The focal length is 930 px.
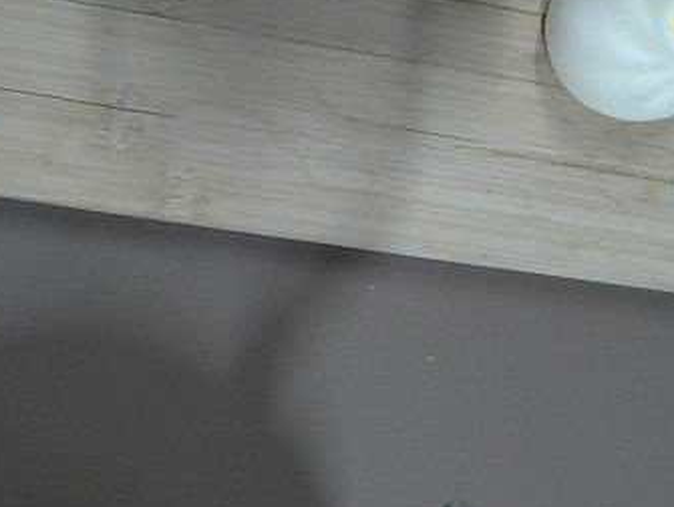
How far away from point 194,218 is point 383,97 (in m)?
0.07

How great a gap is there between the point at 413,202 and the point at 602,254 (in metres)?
0.07

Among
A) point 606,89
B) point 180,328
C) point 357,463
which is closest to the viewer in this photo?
point 606,89

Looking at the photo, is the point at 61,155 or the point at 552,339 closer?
the point at 61,155

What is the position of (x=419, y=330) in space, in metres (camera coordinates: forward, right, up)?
(0.339, 0.029, -0.027)

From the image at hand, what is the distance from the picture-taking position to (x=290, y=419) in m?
0.34

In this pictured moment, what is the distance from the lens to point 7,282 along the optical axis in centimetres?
30.4

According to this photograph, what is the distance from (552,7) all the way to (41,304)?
195 millimetres

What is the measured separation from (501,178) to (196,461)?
0.14 meters

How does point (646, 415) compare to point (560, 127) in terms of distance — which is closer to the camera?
point (560, 127)

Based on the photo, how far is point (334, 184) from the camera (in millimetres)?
307

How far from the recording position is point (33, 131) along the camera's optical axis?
0.924ft

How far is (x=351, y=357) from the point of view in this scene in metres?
0.34

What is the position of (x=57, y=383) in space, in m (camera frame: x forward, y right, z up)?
(0.314, -0.095, -0.045)

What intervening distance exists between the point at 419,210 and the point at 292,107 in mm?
55

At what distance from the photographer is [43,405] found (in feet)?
1.03

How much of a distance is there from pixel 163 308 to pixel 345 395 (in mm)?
72

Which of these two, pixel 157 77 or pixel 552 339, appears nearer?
pixel 157 77

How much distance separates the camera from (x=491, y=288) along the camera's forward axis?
13.47 inches

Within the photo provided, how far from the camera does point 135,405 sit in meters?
0.32

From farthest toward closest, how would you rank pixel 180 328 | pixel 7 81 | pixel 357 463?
pixel 357 463
pixel 180 328
pixel 7 81

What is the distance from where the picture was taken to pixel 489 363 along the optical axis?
347 millimetres

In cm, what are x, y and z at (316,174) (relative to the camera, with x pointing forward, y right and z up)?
(30.5, -0.7, 2.6)
